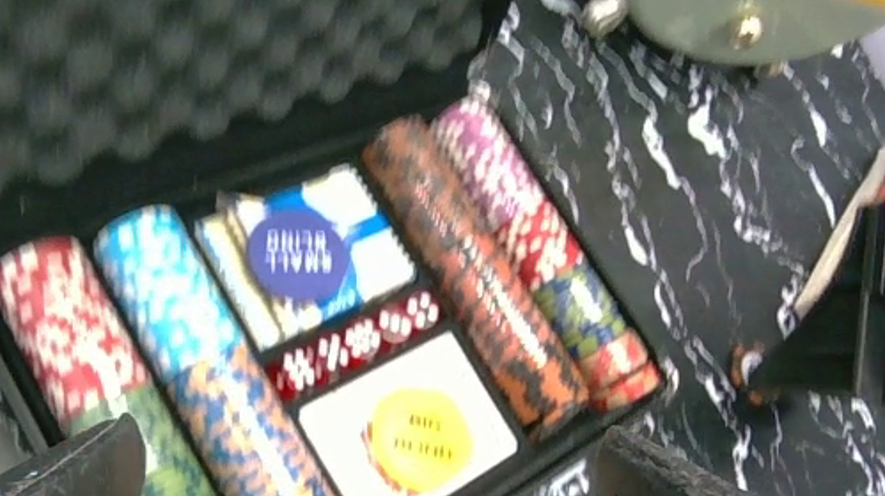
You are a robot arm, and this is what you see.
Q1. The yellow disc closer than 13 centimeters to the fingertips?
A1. No

